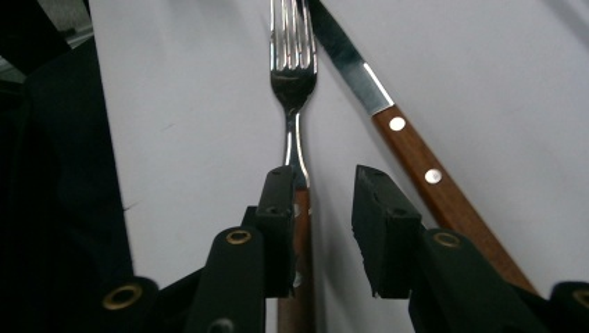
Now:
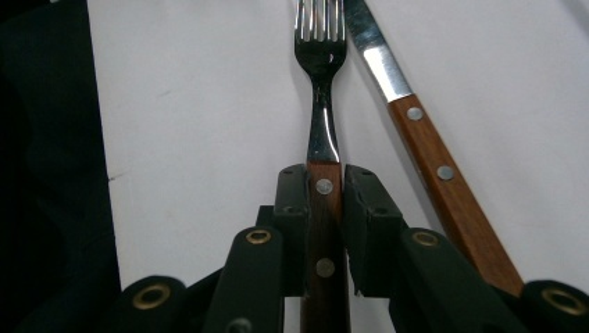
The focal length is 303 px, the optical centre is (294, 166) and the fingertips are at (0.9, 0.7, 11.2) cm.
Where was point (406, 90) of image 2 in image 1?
[387, 102]
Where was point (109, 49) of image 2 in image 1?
[117, 91]
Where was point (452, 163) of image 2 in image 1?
[439, 166]
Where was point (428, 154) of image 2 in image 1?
[415, 161]
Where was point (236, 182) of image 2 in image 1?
[236, 202]
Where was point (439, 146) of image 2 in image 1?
[425, 152]
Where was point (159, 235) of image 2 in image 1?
[171, 256]
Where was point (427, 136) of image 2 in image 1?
[411, 144]
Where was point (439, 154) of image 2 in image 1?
[426, 160]
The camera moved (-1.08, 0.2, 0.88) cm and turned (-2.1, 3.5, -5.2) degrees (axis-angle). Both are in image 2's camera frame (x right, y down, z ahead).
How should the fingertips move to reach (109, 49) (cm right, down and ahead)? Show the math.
Match in image 1: (117, 91)
Lens distortion: small
Corrected for the turn = (117, 91) rotated by (2.1, -3.5, 5.2) degrees = (98, 59)
Parallax in x = 98 - 109 = -11 px
Pixels from centre = 98 - 294 = -196 px
Depth = (focal length * move right - pixels from centre * move ahead) / parallax = (303 * (-1.08) - (-196) * 0.88) / (-11) = (-327.24 - (-172.48)) / (-11) = -154.76 / (-11) = 14.1 cm
Right of the camera = (x - centre x) * depth / focal length = (109 - 294) * 14.1 / 303 = -8.6 cm
Down from the camera = (y - centre y) * depth / focal length = (49 - 166) * 14.1 / 303 = -5.4 cm
From the fingertips = (right, down, depth) - fingertips = (-8.6, -5.4, 14.1) - (0.9, 0.7, 11.2) = (-9.5, -6.1, 2.9) cm
Between the fingers? no
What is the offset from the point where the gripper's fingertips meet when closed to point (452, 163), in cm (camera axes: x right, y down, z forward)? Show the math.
Match in image 1: (439, 166)
Lens distortion: small
Corrected for the turn = (439, 166) rotated by (2.1, -3.5, 5.2) degrees = (417, 167)
Parallax in x = 417 - 452 = -35 px
Pixels from centre = 417 - 294 = 123 px
Depth = (focal length * move right - pixels from centre * move ahead) / parallax = (303 * (-1.08) - 123 * 0.88) / (-35) = (-327.24 - 108.24) / (-35) = -435.48 / (-35) = 12.4 cm
Right of the camera = (x - centre x) * depth / focal length = (452 - 294) * 12.4 / 303 = 6.5 cm
Down from the camera = (y - centre y) * depth / focal length = (163 - 166) * 12.4 / 303 = -0.1 cm
From the fingertips = (right, down, depth) - fingertips = (6.5, -0.1, 12.4) - (0.9, 0.7, 11.2) = (5.6, -0.8, 1.2) cm
Between the fingers? no
